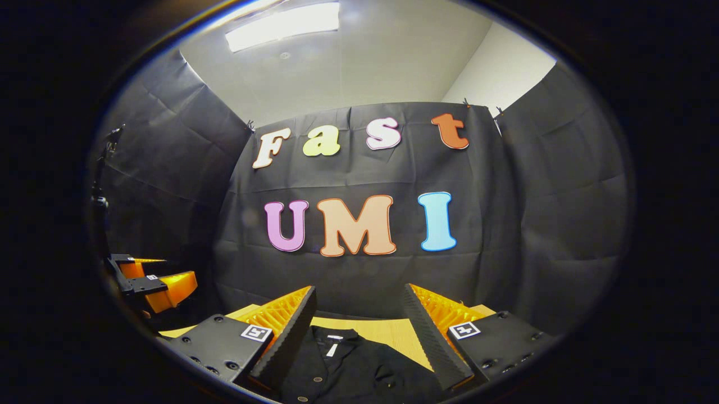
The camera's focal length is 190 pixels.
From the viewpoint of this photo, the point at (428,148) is 82.8 centimeters away.
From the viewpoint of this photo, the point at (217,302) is 85.9 centimeters away.
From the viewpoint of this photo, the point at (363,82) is 146.6 centimeters away.
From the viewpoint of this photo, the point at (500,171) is 70.8 centimeters away.
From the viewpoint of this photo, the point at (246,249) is 94.7 centimeters away.
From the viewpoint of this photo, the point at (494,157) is 72.4 centimeters away.
